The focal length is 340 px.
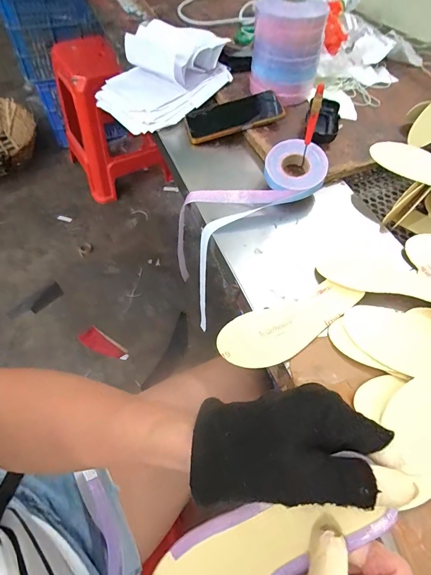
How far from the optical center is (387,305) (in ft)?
1.296

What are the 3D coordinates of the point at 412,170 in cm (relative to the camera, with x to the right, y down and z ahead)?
(27.4, -16.3, 46.8)

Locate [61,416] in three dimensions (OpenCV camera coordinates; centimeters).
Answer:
(-11.2, 9.4, 24.5)

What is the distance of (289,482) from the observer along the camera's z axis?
0.182 meters

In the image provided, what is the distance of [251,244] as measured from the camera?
449 millimetres

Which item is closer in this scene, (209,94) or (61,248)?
(209,94)

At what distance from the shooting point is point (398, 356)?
356 millimetres

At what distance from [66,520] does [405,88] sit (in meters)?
0.894

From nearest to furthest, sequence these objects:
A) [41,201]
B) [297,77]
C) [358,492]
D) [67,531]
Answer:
[358,492] < [67,531] < [297,77] < [41,201]

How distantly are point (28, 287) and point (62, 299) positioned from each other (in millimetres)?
168

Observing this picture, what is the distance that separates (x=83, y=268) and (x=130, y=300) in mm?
248

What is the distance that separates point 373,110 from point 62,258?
1155mm

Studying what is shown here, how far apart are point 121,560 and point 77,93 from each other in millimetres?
1376

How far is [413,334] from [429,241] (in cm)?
14.1

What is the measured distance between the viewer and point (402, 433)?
1.026ft

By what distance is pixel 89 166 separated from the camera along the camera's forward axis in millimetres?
1382

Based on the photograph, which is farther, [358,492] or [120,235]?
[120,235]

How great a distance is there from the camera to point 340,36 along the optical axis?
66.9 cm

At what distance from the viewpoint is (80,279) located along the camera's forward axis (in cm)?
125.6

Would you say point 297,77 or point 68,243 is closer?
point 297,77

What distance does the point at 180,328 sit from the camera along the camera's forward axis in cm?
117.5

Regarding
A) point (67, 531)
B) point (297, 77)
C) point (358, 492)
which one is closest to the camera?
point (358, 492)

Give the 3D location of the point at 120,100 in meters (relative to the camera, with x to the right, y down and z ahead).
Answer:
(-0.171, -0.339, 0.607)
